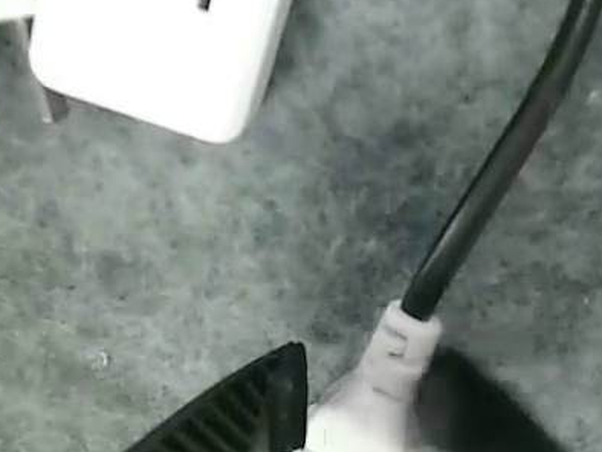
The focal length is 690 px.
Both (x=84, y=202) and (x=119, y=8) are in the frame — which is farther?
(x=84, y=202)

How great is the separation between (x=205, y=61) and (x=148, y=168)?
0.029m

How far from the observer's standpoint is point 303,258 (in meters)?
0.128

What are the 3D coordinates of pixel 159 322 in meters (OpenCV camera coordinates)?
(-0.027, 0.019, 0.136)

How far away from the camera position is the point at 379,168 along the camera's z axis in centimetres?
12.1

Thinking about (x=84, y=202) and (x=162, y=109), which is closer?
(x=162, y=109)

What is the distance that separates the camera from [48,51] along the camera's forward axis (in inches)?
4.29

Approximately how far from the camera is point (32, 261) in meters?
0.137

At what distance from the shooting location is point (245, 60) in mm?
105

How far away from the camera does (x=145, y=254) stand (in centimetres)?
13.3

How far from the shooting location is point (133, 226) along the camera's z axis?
131mm

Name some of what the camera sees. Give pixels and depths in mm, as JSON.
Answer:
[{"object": "white outlet socket", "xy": [173, 0], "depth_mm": 103}]

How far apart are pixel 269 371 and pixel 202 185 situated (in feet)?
0.119

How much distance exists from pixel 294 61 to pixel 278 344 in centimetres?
5.3

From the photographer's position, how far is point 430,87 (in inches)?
4.54

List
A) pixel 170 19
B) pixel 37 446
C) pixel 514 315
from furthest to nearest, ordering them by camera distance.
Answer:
pixel 37 446, pixel 514 315, pixel 170 19

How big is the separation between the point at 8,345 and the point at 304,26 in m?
0.087

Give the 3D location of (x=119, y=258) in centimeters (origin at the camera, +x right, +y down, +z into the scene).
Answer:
(-3.4, 0.6, 13.4)
